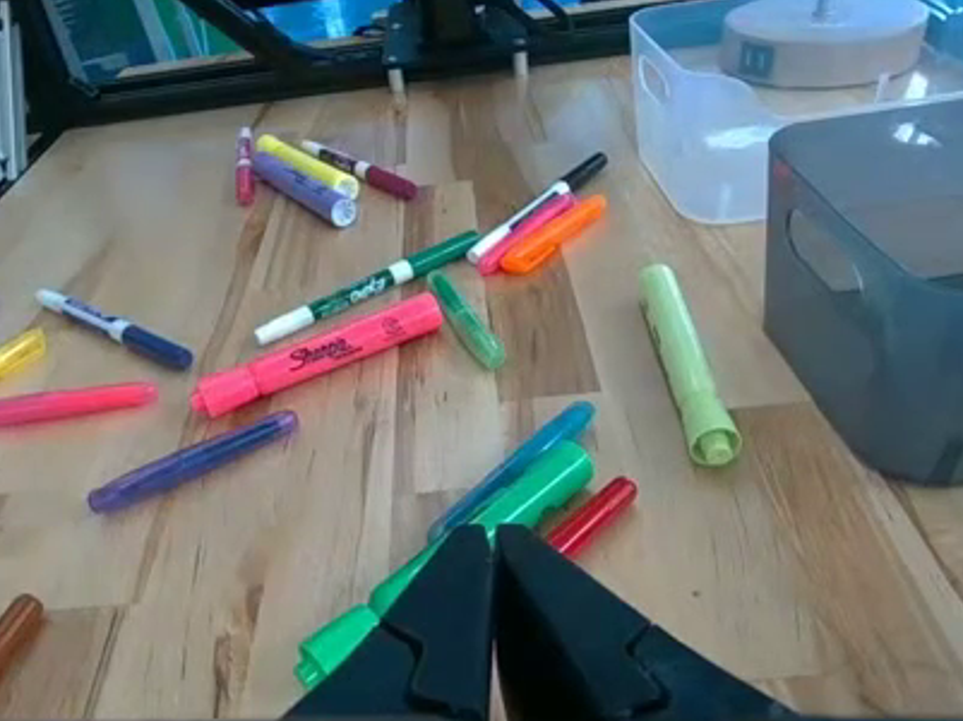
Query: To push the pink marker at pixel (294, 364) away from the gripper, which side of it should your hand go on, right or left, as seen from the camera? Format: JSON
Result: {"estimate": "right"}
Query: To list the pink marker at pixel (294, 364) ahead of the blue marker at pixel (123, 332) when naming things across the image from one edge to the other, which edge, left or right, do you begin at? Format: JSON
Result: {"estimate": "right"}
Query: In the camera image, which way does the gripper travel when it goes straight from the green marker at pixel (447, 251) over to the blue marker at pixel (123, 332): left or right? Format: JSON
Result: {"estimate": "left"}
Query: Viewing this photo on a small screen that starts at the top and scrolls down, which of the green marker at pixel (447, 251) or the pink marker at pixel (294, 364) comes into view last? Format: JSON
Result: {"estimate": "the pink marker"}
